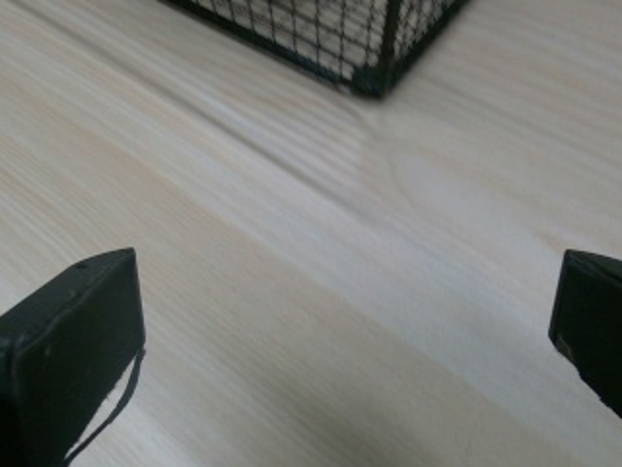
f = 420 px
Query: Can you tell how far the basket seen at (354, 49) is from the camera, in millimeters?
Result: 218
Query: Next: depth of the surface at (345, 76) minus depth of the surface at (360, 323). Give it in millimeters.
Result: 48
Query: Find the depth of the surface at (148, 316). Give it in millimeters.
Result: 162
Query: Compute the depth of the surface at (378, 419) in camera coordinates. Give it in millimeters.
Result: 145
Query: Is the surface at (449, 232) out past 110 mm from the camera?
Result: yes
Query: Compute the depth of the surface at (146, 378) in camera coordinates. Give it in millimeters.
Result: 153
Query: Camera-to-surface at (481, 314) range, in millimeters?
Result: 159
